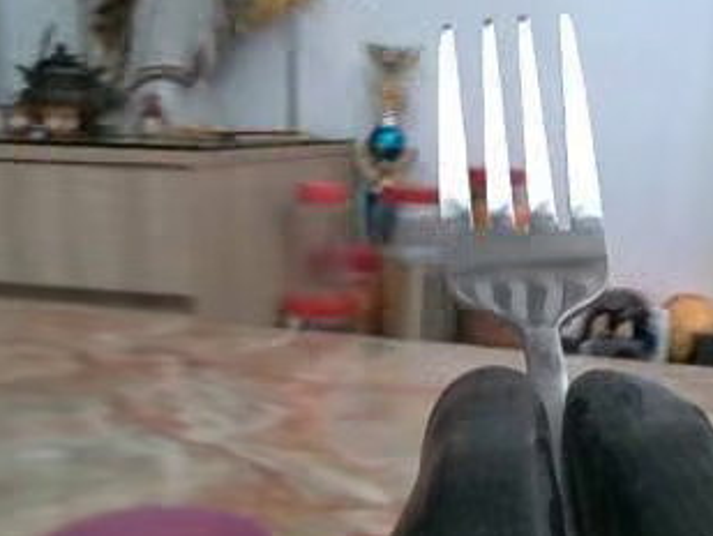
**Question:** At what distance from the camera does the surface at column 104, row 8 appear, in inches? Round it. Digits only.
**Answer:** 57

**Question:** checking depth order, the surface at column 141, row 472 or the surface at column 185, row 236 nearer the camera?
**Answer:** surface at column 141, row 472

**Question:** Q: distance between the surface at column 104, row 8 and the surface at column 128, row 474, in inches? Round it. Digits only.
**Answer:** 41

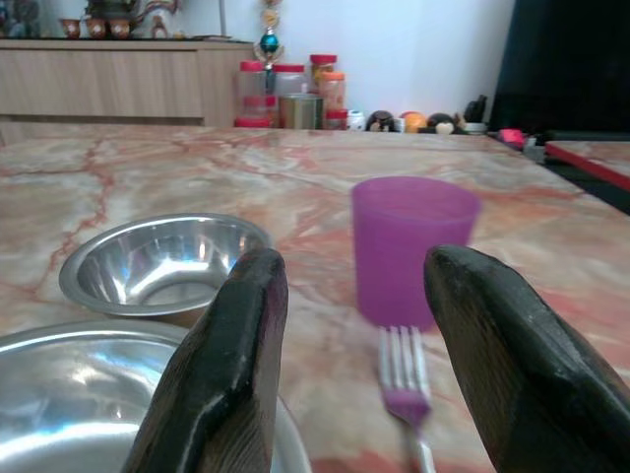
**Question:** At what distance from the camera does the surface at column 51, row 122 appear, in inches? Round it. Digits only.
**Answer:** 40

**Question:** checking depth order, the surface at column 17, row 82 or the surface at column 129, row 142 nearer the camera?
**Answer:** surface at column 129, row 142

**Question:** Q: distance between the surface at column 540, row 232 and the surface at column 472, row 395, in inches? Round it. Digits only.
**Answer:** 15

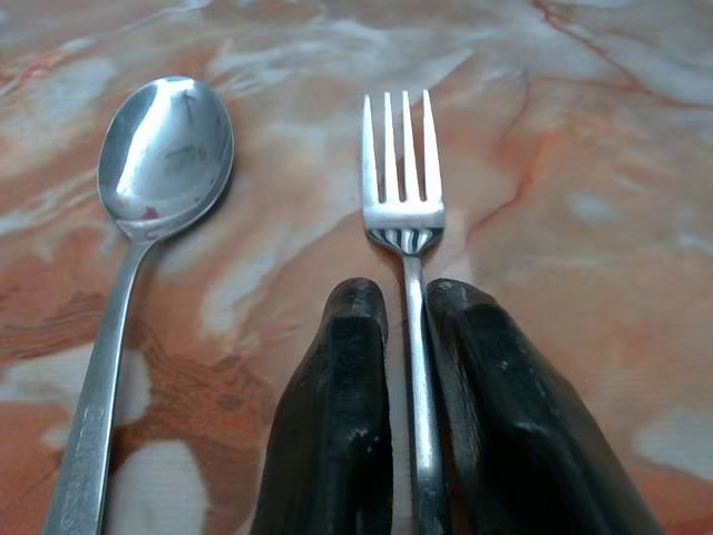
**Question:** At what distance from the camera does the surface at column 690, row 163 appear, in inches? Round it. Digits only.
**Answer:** 6

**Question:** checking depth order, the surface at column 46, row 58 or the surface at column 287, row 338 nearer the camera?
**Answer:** surface at column 287, row 338

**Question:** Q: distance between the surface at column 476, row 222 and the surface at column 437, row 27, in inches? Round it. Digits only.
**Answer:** 5

